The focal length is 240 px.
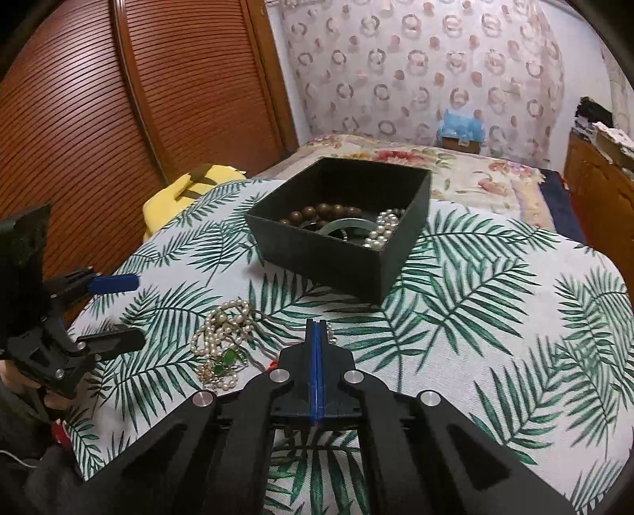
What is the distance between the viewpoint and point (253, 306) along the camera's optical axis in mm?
203

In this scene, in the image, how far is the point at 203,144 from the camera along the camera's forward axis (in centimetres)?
86.2

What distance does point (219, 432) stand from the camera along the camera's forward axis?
62mm

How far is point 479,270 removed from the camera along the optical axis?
0.177 meters

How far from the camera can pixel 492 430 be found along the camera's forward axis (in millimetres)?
92

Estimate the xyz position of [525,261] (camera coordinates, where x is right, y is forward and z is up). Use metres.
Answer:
(0.198, 0.168, 0.006)

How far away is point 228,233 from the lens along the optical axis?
29.9 centimetres

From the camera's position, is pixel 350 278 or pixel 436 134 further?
pixel 436 134

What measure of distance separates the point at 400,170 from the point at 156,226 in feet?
1.907

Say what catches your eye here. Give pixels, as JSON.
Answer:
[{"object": "slatted wooden wardrobe", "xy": [99, 131]}, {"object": "pale bangle", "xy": [349, 228]}]

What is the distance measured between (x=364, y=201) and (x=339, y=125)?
6.813ft

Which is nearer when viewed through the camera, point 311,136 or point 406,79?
point 406,79

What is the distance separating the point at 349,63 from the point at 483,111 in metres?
1.131

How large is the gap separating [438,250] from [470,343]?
9.5 centimetres

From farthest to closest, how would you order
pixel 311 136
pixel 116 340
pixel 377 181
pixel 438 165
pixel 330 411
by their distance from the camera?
pixel 311 136
pixel 438 165
pixel 377 181
pixel 116 340
pixel 330 411

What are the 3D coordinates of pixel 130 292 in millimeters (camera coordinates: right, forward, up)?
(-249, 257, -34)

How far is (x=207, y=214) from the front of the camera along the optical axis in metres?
0.355

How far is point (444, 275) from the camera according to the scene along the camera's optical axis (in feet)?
0.599
